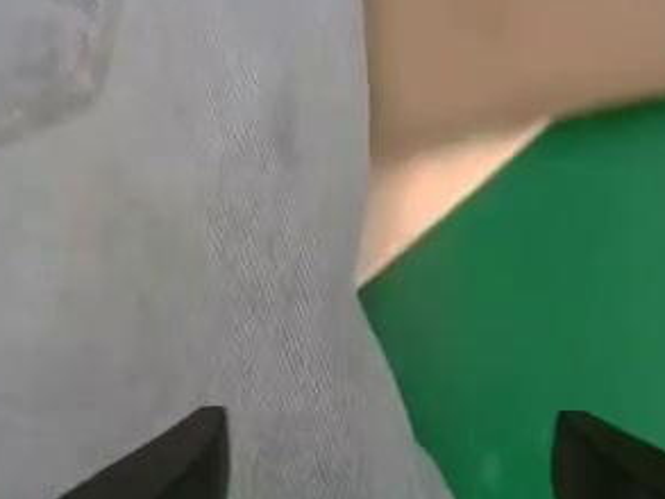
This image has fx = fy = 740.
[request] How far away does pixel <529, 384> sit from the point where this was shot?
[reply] 183 mm
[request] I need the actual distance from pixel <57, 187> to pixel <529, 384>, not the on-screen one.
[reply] 131 mm
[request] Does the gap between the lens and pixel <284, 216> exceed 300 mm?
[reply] no
